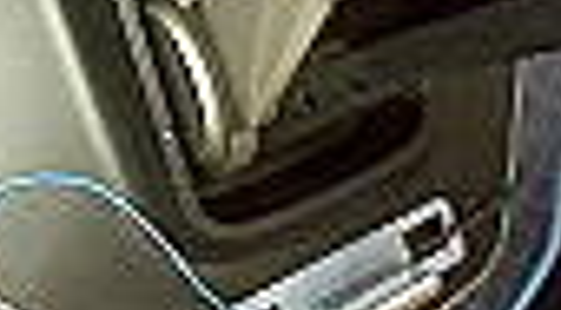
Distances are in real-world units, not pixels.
Please give distance of point x=537, y=135 from point x=557, y=82.
Answer:
0.098 metres
depth of point x=155, y=23
Answer:
0.335 metres
Estimate the camera's range to point x=267, y=62.
Answer:
0.289 metres
From this vantage point, how far off is point x=49, y=9?
Answer:
0.354 metres
Could you estimate how much farther point x=537, y=135 is from the camera than point x=194, y=247?
Answer:
0.689 metres
Calculate the distance from point x=194, y=247 to point x=267, y=62.
Answer:
0.155 metres
